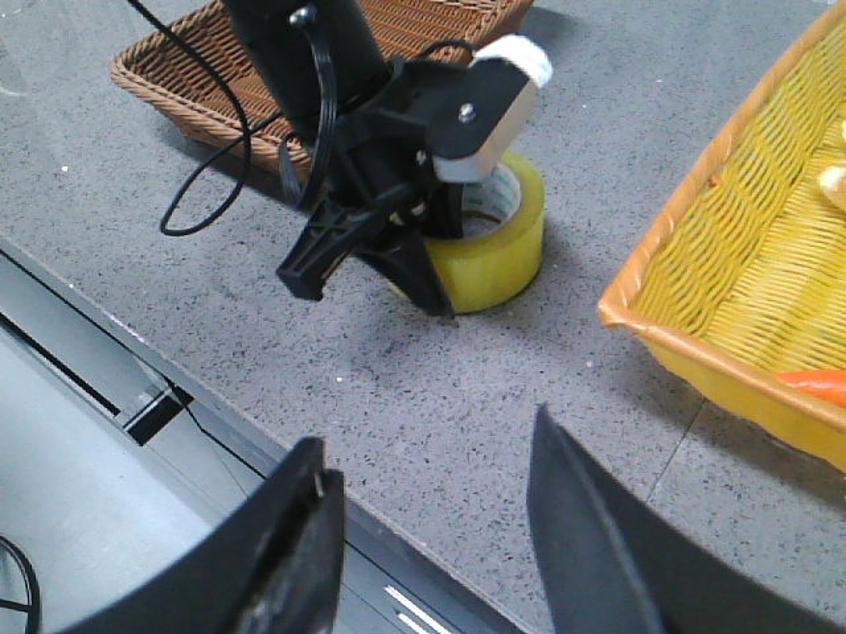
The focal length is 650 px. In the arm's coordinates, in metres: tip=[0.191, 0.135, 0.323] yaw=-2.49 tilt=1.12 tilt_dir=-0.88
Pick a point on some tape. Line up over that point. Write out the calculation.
Tape: pixel (485, 267)
Spot straight below the gripper: below the image
Offset right in the image ≈ 0.022 m
Offset up in the image ≈ 0.218 m
Image right, in the arm's axes = (cos(yaw), sin(yaw)) = (cos(-2.49), sin(-2.49)) = (-0.795, -0.606)
Image up, in the arm's axes = (-sin(yaw), cos(yaw)) = (0.606, -0.795)
Move = offset right × image right + offset up × image up = 0.022 × (-0.795, -0.606) + 0.218 × (0.606, -0.795) = (0.115, -0.187) m
Target = tip + move = (0.191, 0.135) + (0.115, -0.187) = (0.306, -0.052) m
Length of the move = √(0.115² + (-0.187)²) = 0.220 m
Lined up before moving (within 0.02 m)? 0.220 ≥ 0.02, so no
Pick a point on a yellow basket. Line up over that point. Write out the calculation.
Yellow basket: pixel (730, 287)
Spot straight below the gripper: below the image
Offset right in the image ≈ 0.162 m
Offset up in the image ≈ 0.211 m
Image right, in the arm's axes = (cos(yaw), sin(yaw)) = (cos(-2.49), sin(-2.49)) = (-0.795, -0.606)
Image up, in the arm's axes = (-sin(yaw), cos(yaw)) = (0.606, -0.795)
Move = offset right × image right + offset up × image up = 0.162 × (-0.795, -0.606) + 0.211 × (0.606, -0.795) = (-0.001, -0.266) m
Target = tip + move = (0.191, 0.135) + (-0.001, -0.266) = (0.190, -0.131) m
Length of the move = √((-0.001)² + (-0.266)²) = 0.266 m
Lined up before moving (within 0.02 m)? 0.266 ≥ 0.02, so no
